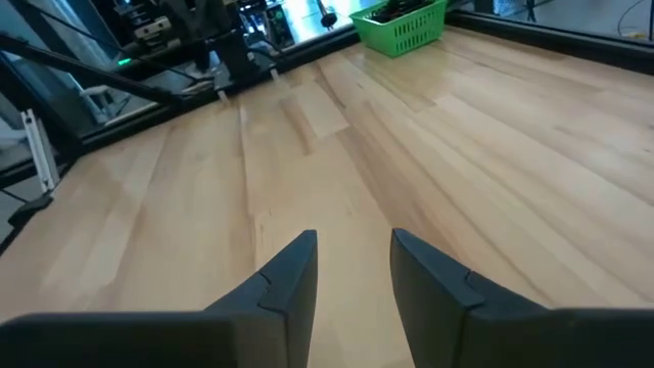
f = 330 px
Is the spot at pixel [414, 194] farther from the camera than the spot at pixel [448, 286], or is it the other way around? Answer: Farther: the spot at pixel [414, 194]
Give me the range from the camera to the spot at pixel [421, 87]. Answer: Approximately 16.5 in.
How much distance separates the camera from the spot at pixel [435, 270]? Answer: Somewhere near 3.0 in.
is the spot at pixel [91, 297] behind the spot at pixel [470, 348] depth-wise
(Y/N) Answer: Y
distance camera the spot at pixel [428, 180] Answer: 11.1 in, roughly.
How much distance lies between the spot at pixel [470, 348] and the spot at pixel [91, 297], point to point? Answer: Estimated: 13.6 in.
